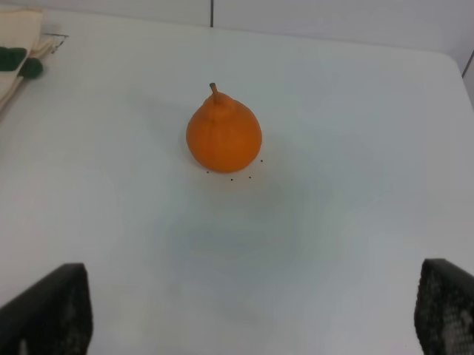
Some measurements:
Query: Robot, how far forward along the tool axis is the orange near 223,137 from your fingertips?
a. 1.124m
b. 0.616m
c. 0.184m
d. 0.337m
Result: d
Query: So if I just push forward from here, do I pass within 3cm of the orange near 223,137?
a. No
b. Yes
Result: a
